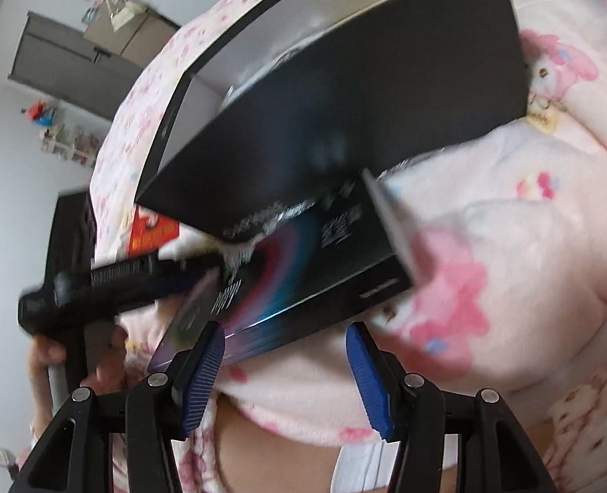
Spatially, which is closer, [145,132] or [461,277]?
[461,277]

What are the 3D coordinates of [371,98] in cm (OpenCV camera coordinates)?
(3.8, -8.0, 13.0)

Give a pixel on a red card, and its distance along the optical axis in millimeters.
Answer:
(152, 230), 341 millimeters

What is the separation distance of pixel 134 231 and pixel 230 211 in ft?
0.764

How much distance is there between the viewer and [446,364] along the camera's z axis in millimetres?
95

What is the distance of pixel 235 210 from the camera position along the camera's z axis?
0.705ft

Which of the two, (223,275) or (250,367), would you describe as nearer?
(250,367)

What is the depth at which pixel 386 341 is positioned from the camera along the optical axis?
0.360 ft

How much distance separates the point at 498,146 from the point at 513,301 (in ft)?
0.335

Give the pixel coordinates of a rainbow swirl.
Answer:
[272,275]

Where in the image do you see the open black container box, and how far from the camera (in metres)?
(354,128), 0.149 metres

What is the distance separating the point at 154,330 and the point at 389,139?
0.301 meters

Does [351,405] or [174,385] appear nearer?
[174,385]

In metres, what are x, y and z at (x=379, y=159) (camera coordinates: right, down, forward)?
(0.051, -0.058, 0.173)

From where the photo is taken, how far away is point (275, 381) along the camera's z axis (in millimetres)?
155

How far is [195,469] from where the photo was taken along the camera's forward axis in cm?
13.4

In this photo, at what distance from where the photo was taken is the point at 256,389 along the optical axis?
0.543 feet

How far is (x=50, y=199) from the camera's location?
1.576 m

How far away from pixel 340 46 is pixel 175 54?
36.55 inches

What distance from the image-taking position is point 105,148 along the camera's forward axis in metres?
0.973
